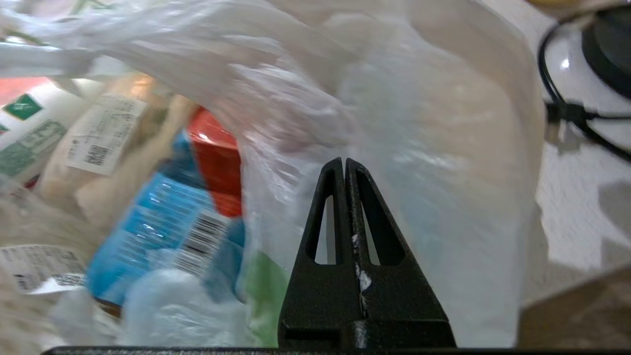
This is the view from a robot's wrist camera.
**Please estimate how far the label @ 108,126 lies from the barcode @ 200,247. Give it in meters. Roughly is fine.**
Approximately 0.14m.

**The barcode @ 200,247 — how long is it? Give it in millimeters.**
Looks like 30mm.

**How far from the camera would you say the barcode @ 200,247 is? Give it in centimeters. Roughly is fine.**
I'd estimate 15cm.

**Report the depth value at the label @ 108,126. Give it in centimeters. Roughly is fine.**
Somewhere near 23cm.

